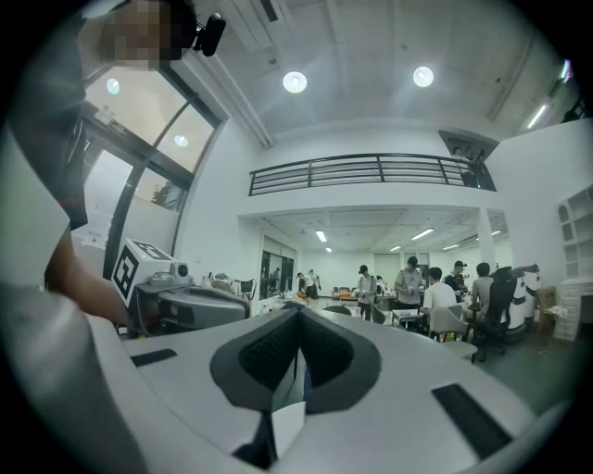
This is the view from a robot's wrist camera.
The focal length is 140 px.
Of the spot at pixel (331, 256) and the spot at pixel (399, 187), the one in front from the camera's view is the spot at pixel (399, 187).
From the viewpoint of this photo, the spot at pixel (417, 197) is 7.2 feet away.
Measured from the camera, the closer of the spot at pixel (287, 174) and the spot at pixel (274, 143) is the spot at pixel (287, 174).
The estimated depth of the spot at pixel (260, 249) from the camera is 14.2 feet.
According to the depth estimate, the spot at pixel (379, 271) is 22.2 feet from the camera.
